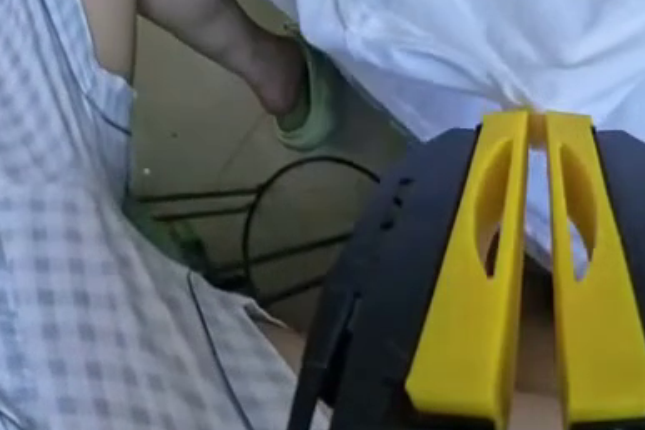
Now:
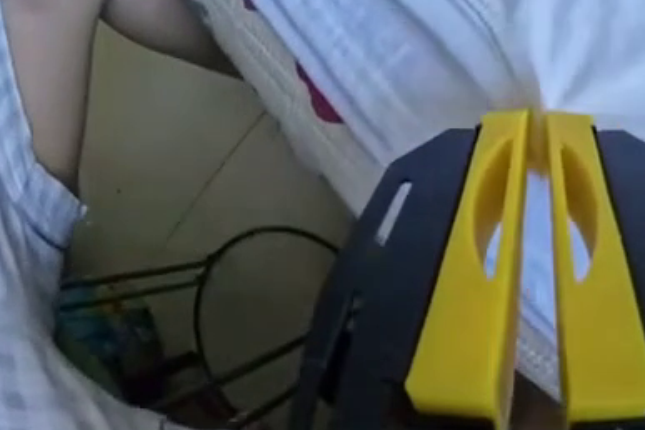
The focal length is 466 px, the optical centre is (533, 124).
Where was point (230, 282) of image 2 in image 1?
[278, 206]
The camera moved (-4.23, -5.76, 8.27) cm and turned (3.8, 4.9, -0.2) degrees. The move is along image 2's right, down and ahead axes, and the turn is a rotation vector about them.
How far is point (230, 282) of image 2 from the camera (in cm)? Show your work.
Match in image 1: (278, 206)
Lens distortion: too large to triangulate
Depth ≈ 67.6 cm
